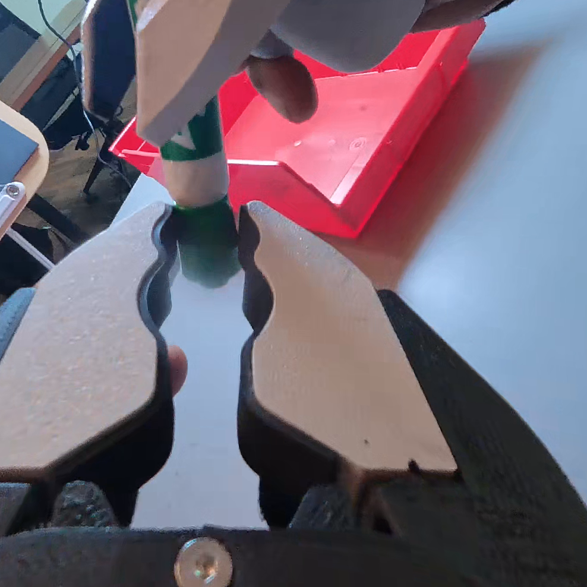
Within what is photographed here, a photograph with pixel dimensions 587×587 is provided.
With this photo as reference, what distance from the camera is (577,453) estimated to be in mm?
247

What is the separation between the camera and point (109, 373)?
0.074 m

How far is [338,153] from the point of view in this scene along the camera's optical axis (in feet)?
1.437

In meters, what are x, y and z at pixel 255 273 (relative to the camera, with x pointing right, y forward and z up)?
(-0.009, 0.102, 0.005)

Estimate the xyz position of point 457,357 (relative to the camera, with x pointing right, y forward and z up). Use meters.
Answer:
(0.026, 0.088, -0.010)

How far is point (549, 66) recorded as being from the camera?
36.9 centimetres

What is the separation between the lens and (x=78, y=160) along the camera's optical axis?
3.080 meters

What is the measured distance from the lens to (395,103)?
43.3cm

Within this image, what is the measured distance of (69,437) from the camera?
6.5 cm

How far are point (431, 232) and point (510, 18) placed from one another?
217mm

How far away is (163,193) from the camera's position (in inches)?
22.87

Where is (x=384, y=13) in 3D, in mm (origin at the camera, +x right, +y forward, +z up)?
(19, 107, 64)

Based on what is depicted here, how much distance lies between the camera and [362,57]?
4.37 inches
